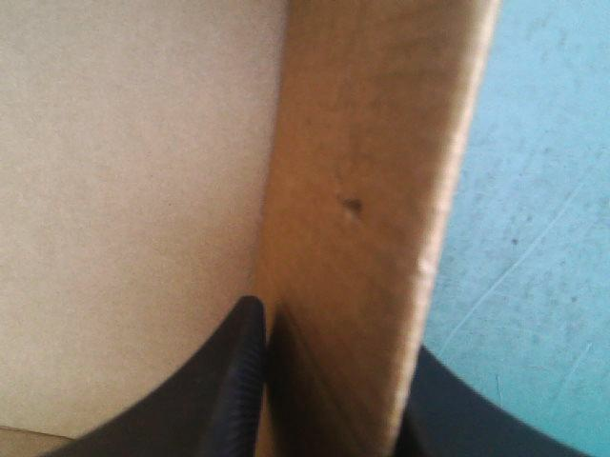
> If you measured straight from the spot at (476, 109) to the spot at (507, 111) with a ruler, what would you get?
approx 0.010 m
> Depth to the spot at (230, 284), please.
It's roughly 0.169 m from the lens.
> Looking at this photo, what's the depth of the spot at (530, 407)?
The camera is 0.176 m from the spot at (530, 407).
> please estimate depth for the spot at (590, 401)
Depth: 0.176 m.
